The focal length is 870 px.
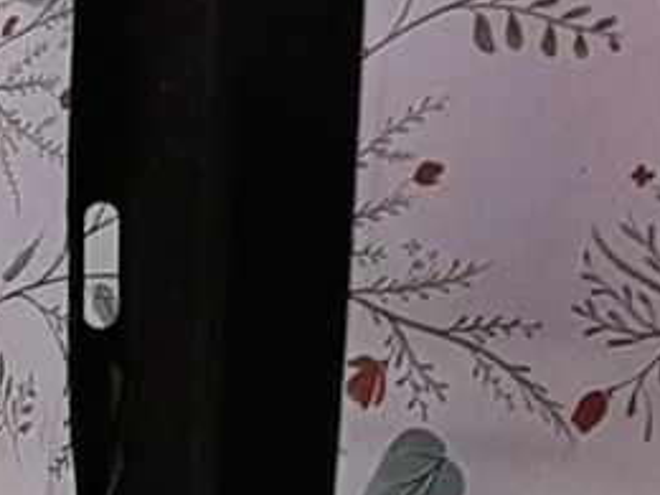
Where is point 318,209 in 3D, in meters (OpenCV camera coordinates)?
(-0.001, -0.003, 0.059)

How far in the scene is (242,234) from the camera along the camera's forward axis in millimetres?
58

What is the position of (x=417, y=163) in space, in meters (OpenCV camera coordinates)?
(0.019, -0.018, 0.187)

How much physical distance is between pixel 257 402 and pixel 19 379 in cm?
24.0

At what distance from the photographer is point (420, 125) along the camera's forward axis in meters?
0.19

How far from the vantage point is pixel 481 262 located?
0.17m

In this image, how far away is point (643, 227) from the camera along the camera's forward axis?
0.503ft

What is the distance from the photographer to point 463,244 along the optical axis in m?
0.18

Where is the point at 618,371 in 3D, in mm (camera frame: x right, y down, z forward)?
(53, 22, 153)

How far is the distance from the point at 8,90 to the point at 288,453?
10.98 inches

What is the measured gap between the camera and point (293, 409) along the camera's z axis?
2.41 inches

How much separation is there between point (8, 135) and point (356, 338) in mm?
176

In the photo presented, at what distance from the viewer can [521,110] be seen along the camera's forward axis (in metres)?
0.17

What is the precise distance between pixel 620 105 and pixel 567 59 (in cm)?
1.5

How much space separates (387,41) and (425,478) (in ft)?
0.32

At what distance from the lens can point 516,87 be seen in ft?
0.57

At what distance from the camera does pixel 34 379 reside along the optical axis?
26.9cm

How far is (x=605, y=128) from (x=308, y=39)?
117 mm
